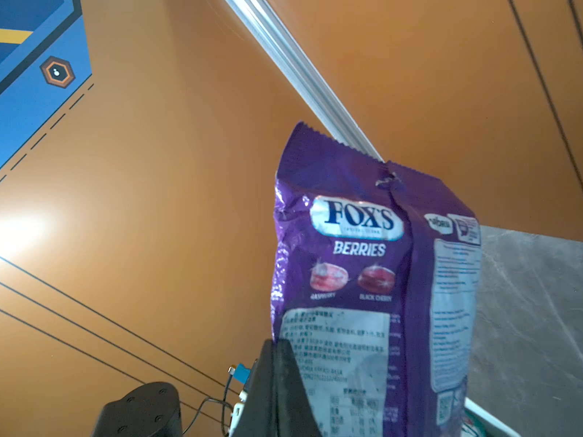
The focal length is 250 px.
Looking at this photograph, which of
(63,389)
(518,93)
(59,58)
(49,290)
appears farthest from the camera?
(63,389)

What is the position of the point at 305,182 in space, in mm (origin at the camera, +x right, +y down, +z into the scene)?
(5, -13, 98)

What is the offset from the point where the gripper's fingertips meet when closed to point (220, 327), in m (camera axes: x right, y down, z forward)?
(-0.162, 0.187, 0.468)

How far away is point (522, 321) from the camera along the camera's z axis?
1.412 feet

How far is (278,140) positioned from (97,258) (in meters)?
0.43

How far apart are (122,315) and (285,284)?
543mm

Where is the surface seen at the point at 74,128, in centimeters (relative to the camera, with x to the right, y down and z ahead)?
(-38.6, -15.0, 40.8)

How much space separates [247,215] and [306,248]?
474mm

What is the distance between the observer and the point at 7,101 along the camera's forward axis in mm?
362

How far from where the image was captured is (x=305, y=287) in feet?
0.30

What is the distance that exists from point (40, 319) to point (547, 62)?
2.729ft

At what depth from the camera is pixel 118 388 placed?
1.627 feet

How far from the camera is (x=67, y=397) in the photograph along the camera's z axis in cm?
46.1

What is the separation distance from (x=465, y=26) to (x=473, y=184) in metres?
0.29

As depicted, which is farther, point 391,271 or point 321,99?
point 321,99

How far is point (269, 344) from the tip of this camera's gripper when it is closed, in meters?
0.009

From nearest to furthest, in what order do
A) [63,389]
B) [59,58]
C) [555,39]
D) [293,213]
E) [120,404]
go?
[293,213] → [120,404] → [555,39] → [59,58] → [63,389]

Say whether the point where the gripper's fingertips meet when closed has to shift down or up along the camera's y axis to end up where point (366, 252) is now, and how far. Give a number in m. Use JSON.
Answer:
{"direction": "up", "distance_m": 0.037}

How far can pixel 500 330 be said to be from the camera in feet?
1.45

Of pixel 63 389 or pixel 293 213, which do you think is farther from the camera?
pixel 63 389

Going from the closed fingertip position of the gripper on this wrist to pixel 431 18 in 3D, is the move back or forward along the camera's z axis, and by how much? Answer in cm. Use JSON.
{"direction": "forward", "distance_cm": 22.5}

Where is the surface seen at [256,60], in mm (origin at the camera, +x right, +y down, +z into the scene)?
(-76, -316, 514)

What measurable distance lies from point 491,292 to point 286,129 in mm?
507

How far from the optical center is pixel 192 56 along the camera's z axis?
1.533 feet

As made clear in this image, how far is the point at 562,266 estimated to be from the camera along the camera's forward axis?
0.44 metres

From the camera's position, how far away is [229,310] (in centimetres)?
56.7
